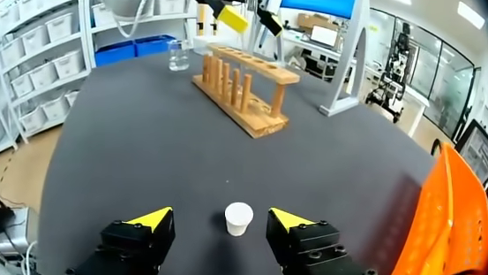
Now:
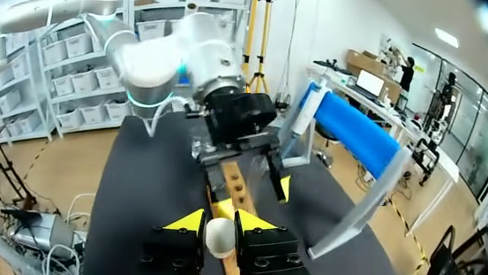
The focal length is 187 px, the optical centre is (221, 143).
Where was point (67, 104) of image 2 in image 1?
[28, 107]
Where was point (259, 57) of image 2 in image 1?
[213, 25]
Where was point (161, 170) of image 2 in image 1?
[139, 81]
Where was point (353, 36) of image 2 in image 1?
hidden
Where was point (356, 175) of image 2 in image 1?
hidden
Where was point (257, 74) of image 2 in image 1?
hidden
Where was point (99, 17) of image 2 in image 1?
out of view
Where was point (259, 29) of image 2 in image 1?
hidden
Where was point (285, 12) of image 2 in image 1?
out of view
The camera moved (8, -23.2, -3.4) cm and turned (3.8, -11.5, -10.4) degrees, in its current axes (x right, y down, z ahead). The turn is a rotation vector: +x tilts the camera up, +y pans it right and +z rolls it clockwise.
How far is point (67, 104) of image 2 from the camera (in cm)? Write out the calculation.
In image 1: (28, 107)
Lens distortion: too large to triangulate
Depth ≈ 181.6 cm
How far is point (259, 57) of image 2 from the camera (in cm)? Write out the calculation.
In image 1: (213, 25)
Lens distortion: too large to triangulate
Depth ≈ 191.6 cm
